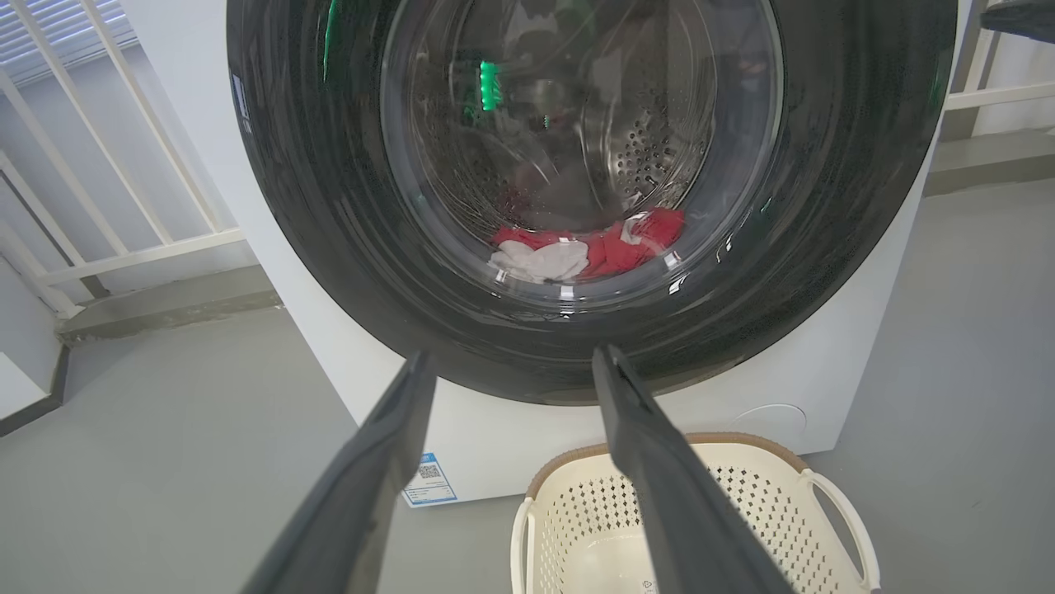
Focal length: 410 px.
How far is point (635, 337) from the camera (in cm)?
35.1
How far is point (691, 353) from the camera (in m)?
0.338
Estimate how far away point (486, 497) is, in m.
0.517
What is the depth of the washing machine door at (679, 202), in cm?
29.0
